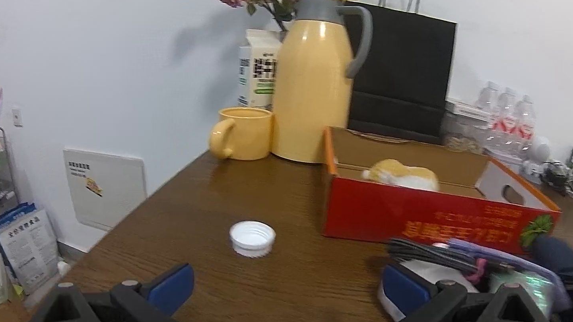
Q1. Should the camera swing right or left to carry the red cardboard box at (484, 204) away from the centre of the view?
A1. left

Q2. If the yellow-and-white plush toy swapped spots with whatever lies at the centre of the frame, would the centre item head right or left?
A2. right

Q3. Turn the picture a quarter turn counterclockwise: would the yellow-and-white plush toy be below or above the white bottle cap at (251, 239)?
A3. above

Q4. Does the red cardboard box at (484, 204) come before or after the image centre in a left-to-right scan?
A4. after

